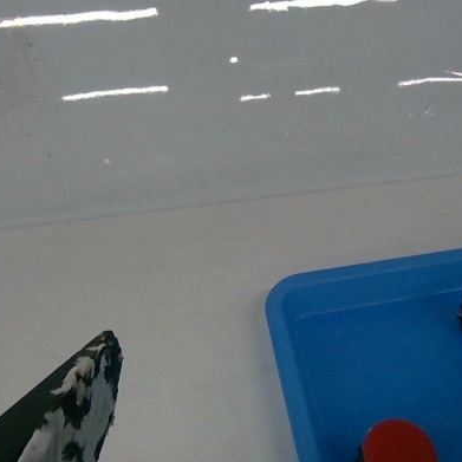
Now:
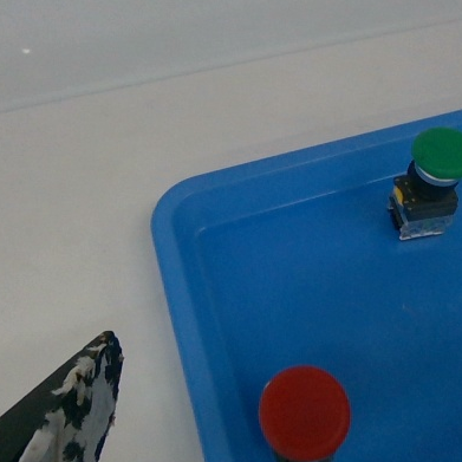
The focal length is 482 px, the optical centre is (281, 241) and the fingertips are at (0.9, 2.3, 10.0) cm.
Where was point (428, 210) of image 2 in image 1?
out of view
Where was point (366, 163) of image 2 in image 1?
[440, 276]
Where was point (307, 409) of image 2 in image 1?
[402, 452]
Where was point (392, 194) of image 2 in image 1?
out of view
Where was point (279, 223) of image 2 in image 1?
[366, 318]
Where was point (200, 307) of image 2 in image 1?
[302, 377]
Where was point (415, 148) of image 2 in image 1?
out of view
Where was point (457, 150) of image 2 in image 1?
out of view
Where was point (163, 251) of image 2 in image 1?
[275, 329]
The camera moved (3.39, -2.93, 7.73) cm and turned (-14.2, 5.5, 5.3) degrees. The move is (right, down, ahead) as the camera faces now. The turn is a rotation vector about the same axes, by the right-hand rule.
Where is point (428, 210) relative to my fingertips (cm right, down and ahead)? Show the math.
Same point in image 1: out of view, so can't triangulate
Depth by eye ≈ 30.4 cm
Right of the camera = (x - centre x) × depth / focal length = (428 - 281) × 30.4 / 482 = 9.3 cm
Down from the camera = (y - centre y) × depth / focal length = (210 - 241) × 30.4 / 482 = -2.0 cm
Offset = (right, down, depth) - fingertips = (9.3, -2.0, 30.4) - (0.9, 2.3, 10.0) = (8.4, -4.3, 20.4) cm
Between the fingers? no
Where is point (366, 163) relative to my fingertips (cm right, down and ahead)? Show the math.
Same point in image 1: (440, 276)
Lens distortion: small
Corrected for the turn = (440, 276) rotated by (14.2, -5.5, -5.3) degrees = (389, 144)
Shift in x = 389 - 366 = 23 px
Pixels from centre = 389 - 281 = 108 px
Depth = (focal length × move right - pixels from centre × move ahead) / shift = (482 × 3.39 - 108 × 7.73) / 23 = (1633.98 - 834.84) / 23 = 799.14 / 23 = 34.7 cm
Right of the camera = (x - centre x) × depth / focal length = (366 - 281) × 34.7 / 482 = 6.1 cm
Down from the camera = (y - centre y) × depth / focal length = (163 - 241) × 34.7 / 482 = -5.6 cm
Offset = (right, down, depth) - fingertips = (6.1, -5.6, 34.7) - (0.9, 2.3, 10.0) = (5.2, -7.9, 24.7) cm
Between the fingers? no
